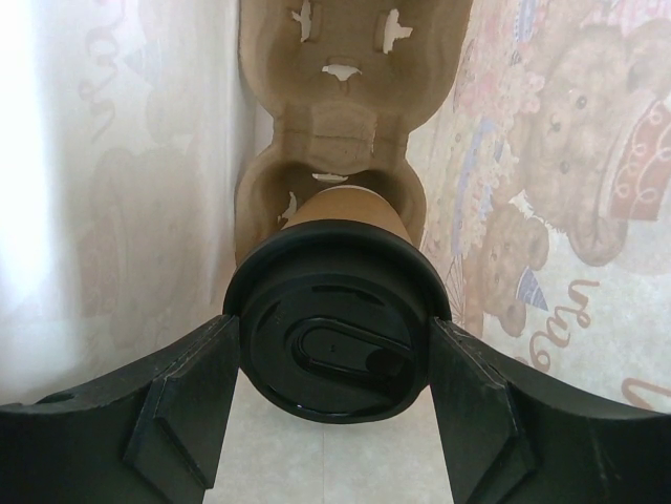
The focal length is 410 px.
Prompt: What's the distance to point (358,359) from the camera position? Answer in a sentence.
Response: Point (358,359) sits 0.146 meters from the camera.

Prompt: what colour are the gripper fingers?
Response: The gripper fingers are black.

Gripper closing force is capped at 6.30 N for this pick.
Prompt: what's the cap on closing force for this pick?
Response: The closing force is capped at 6.30 N.

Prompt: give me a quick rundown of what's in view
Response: Two gripper fingers are on either side of a black-lidded brown cup. The cup is by a brown moulded carrier, over a pale surface printed with faded teddy bears. A whitish surface with a faint similar print runs up the left side.

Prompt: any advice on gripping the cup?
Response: Squeeze gently, keep it upright.

